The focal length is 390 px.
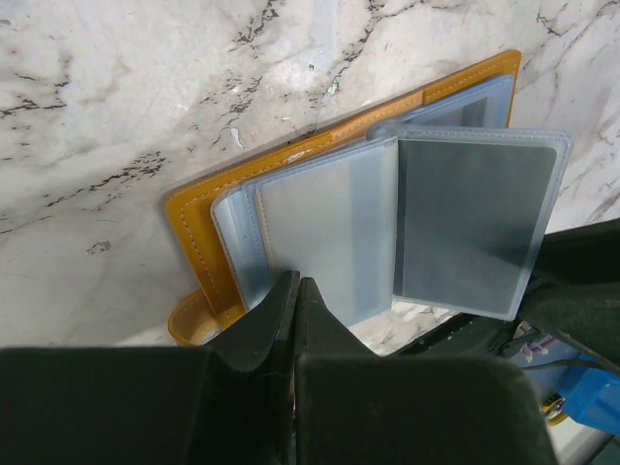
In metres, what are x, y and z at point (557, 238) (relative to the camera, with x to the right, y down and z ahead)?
(0.097, 0.002, 0.149)

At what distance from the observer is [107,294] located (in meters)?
0.121

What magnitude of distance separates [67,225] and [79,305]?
28 millimetres

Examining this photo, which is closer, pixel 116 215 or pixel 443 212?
pixel 116 215

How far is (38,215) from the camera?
99 mm

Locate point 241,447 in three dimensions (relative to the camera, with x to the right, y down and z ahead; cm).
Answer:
(-0.9, 3.0, 5.3)

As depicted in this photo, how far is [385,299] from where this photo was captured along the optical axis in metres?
0.184

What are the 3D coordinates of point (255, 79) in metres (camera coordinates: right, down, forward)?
(-0.016, -0.044, 0.111)

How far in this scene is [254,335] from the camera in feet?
0.283

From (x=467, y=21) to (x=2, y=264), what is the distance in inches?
6.66

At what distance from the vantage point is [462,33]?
0.145m

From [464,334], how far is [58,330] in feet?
0.978

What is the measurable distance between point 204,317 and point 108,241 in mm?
47

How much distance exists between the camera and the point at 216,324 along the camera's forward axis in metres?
0.148

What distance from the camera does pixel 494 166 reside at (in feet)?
0.416

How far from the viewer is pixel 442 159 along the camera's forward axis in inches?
5.30

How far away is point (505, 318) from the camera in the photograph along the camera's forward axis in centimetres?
16.6

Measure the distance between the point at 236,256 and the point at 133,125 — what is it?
0.051 meters

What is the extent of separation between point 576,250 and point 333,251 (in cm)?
9.5

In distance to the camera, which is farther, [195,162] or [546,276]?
[546,276]

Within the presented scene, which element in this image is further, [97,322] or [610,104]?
[610,104]

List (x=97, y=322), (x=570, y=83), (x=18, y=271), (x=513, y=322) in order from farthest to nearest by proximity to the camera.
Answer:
(x=513, y=322), (x=570, y=83), (x=97, y=322), (x=18, y=271)

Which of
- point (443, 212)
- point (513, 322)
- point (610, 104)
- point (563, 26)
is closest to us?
point (443, 212)
